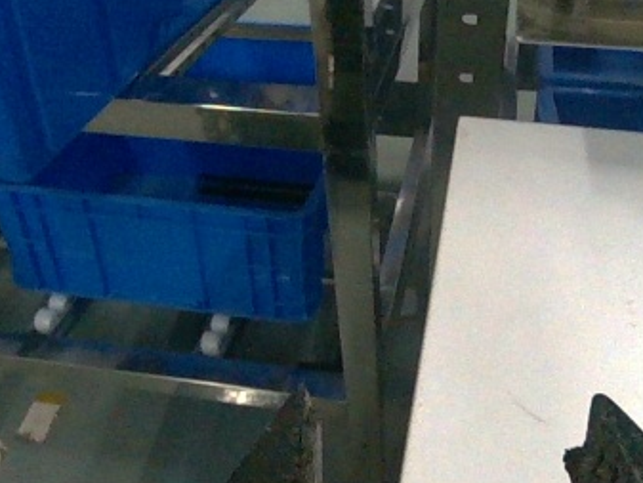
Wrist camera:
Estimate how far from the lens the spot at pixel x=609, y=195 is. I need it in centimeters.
It's 41.9 centimeters away.
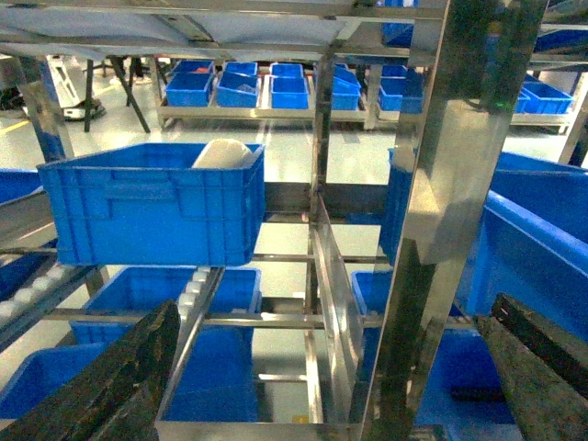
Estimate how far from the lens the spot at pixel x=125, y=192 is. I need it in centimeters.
It's 55.9 centimeters away.
